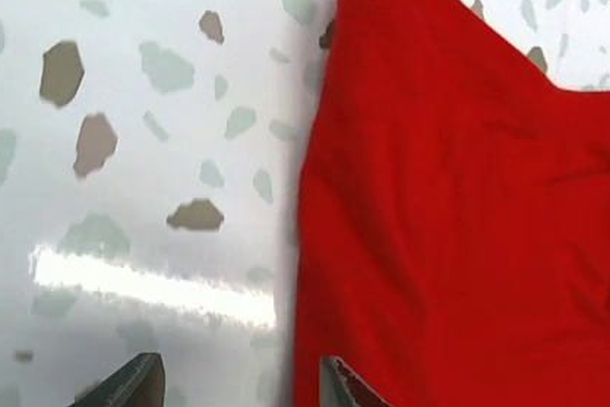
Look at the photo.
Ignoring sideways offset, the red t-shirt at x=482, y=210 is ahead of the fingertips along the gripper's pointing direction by 0.102 m.
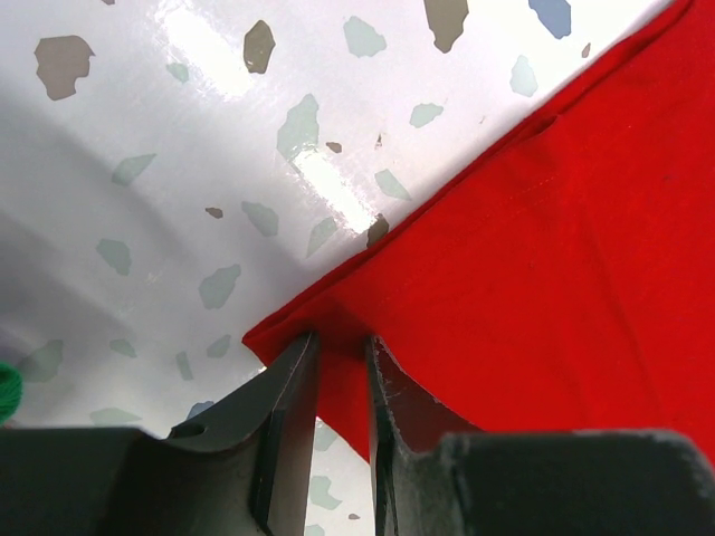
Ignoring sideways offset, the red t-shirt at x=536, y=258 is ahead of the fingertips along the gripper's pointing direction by 0.034 m.
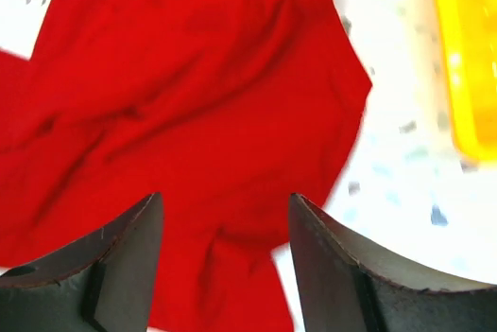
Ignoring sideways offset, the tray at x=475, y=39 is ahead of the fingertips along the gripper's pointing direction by 0.164 m.
